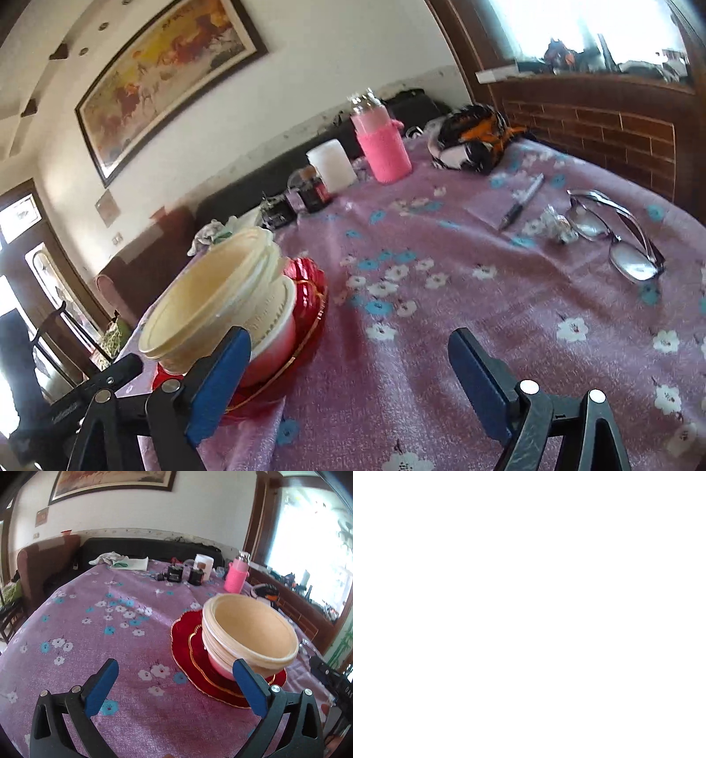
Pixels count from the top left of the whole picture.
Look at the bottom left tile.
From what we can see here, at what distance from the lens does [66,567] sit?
3.638ft

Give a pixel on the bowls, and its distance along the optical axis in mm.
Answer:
(249, 634), 210 mm

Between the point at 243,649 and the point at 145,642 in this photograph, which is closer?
the point at 243,649

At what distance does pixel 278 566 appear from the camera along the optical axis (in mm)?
1177

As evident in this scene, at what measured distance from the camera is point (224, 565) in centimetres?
179.7

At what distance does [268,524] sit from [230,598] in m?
1.75

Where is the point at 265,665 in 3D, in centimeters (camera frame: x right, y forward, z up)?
(9.1, 10.9, -4.7)

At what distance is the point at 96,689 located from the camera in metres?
0.07

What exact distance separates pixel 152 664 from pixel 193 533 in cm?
184.8

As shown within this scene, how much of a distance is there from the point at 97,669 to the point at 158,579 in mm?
391

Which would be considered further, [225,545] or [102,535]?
[225,545]

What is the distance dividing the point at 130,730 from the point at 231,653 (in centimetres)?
13.6

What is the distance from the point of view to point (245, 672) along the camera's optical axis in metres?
0.08

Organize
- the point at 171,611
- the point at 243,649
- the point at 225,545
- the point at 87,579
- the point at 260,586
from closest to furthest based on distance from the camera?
1. the point at 243,649
2. the point at 171,611
3. the point at 87,579
4. the point at 260,586
5. the point at 225,545

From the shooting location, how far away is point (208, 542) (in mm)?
1633

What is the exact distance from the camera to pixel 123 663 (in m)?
0.18

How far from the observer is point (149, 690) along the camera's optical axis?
154 mm

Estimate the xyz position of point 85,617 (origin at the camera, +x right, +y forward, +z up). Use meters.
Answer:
(-0.190, 0.239, 0.004)

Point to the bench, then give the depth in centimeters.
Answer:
(110, 625), 23.9 centimeters
